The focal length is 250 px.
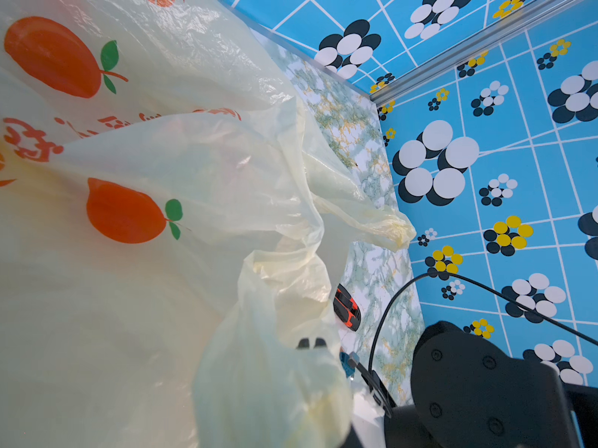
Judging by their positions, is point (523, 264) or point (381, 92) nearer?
point (523, 264)

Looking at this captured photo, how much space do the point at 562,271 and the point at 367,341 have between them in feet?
1.528

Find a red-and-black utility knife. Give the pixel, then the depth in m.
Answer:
(347, 308), 0.420 m

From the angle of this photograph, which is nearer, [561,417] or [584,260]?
[561,417]

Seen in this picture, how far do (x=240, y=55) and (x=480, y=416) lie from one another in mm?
283

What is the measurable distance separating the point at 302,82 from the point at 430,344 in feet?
1.465

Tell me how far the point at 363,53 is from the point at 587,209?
0.573 meters

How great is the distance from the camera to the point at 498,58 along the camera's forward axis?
555 millimetres

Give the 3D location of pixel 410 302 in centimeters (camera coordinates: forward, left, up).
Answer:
(64.9, -29.0, -18.9)

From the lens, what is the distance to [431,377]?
0.475 feet

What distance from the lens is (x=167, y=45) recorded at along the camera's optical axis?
0.197 meters

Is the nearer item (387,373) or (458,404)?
(458,404)

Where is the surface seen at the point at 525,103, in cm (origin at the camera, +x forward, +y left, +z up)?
(53.6, -52.0, 25.9)

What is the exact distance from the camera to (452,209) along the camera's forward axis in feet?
2.164

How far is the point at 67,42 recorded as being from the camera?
0.567 ft

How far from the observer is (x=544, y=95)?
0.514 metres

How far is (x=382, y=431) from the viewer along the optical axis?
0.664 feet

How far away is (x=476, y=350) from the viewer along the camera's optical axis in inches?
5.53

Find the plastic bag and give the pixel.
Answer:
(130,271)
